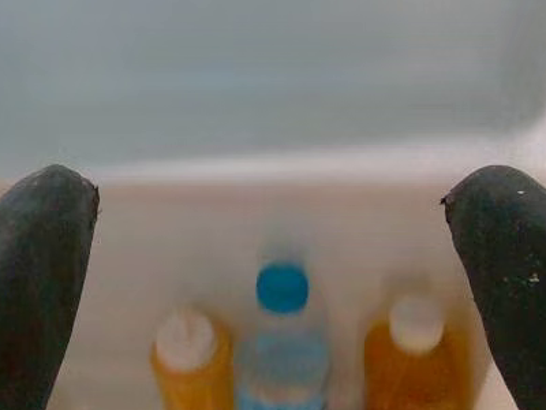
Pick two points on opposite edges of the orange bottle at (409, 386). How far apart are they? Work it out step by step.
Real size ≈ 6.0 cm
Edges: (365, 385), (474, 388)
Size in pixels = √((474 − 365)² + (388 − 385)²) = 109 px
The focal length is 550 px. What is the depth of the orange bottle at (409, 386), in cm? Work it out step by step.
Depth = focal length × real size / size in pixels = 550 × 6.0 / 109 = 30.3 cm
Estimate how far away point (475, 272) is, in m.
0.090
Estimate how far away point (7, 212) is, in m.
0.074
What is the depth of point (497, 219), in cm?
8.4
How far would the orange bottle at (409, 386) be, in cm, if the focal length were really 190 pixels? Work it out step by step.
Depth = focal length × real size / size in pixels = 190 × 6.0 / 109 = 10.5 cm
